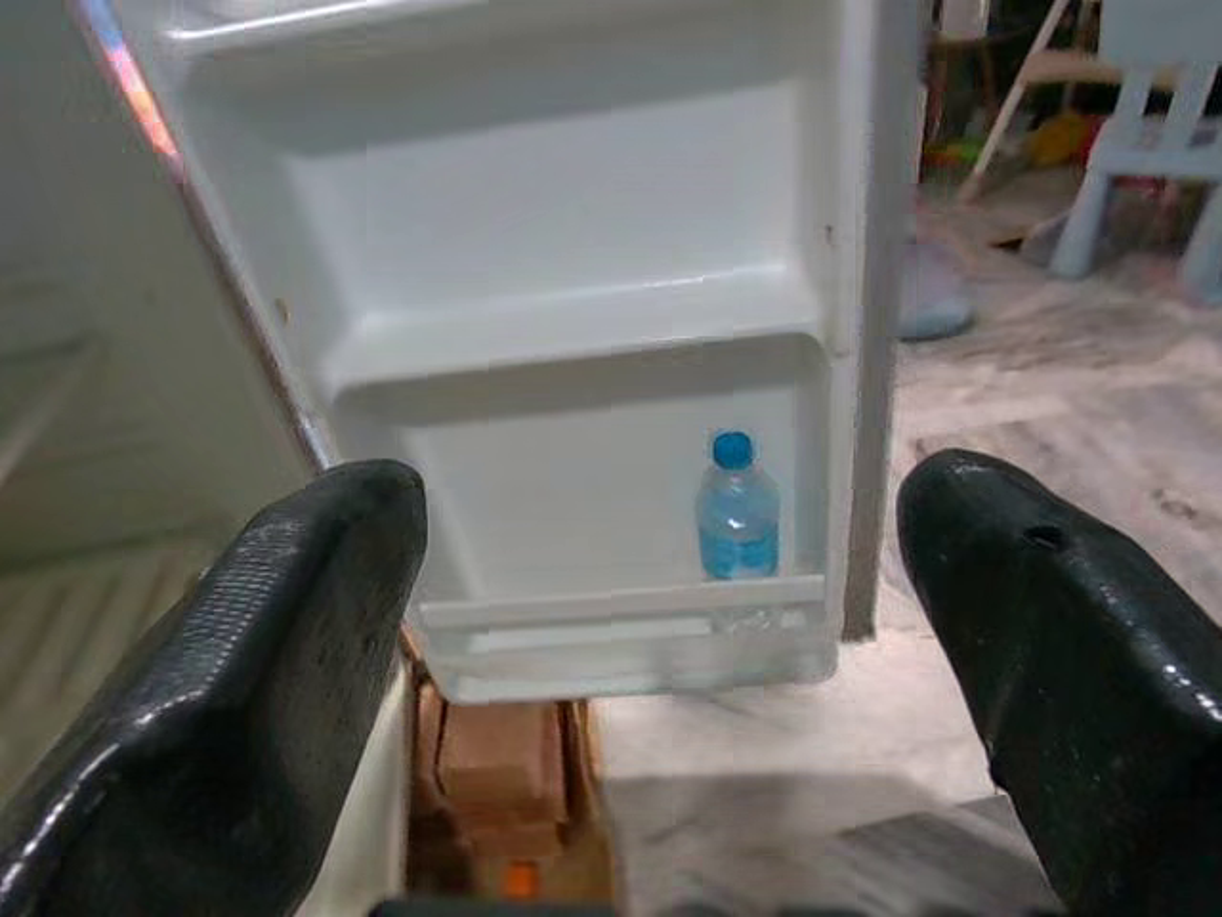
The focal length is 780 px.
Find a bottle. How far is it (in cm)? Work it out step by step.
Pixel: (736, 509)
Opposite edges: (695, 505), (779, 505)
Size in pixels = 779 - 695 = 84 px
Physical size ≈ 6.1 cm
Distance from the camera = focal length × physical size / size in pixels = 780 × 6.1 / 84 = 56.6 cm
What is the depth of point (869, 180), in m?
0.412
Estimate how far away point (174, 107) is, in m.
0.406
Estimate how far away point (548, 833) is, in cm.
86.9
